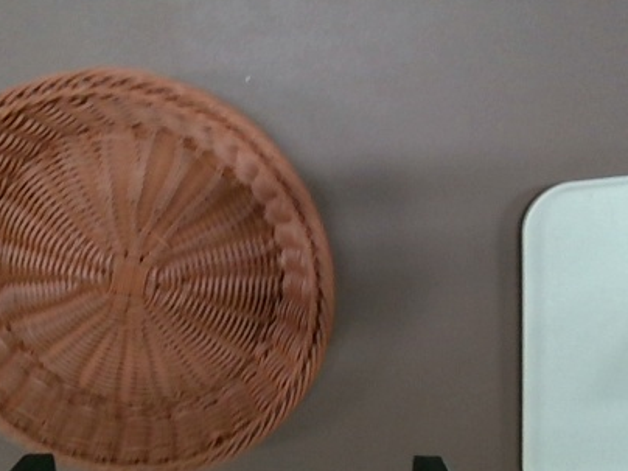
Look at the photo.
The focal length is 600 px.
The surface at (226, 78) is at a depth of 42.2 centimeters.
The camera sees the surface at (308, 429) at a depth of 48.8 centimeters.
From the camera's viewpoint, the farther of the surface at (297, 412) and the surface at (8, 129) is the surface at (297, 412).
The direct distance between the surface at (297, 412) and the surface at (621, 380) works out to 25.8 centimeters.
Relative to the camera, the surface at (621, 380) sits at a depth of 48.1 centimeters.
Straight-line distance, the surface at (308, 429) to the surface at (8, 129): 31.7 centimeters.
